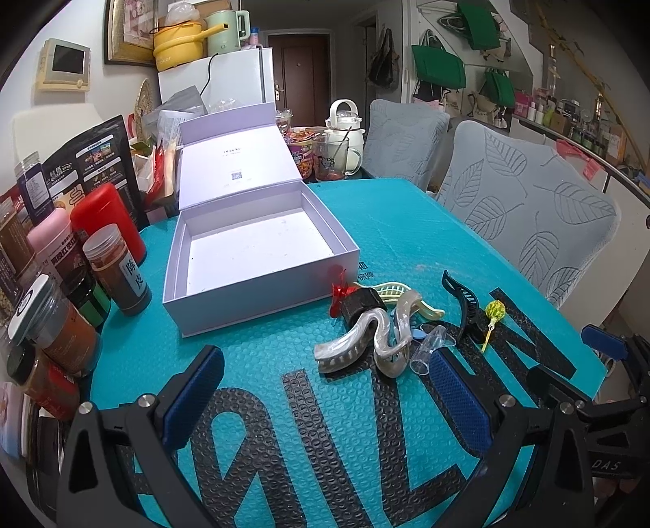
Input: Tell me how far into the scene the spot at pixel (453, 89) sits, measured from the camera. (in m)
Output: 1.351 meters.
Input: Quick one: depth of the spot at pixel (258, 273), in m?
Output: 0.327 meters.
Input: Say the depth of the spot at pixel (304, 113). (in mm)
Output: 3292 millimeters.
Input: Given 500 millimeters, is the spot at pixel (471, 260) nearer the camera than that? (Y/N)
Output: Y.
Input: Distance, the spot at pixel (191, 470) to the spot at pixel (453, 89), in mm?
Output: 2328 millimeters.
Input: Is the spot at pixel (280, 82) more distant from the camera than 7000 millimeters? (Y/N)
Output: N.
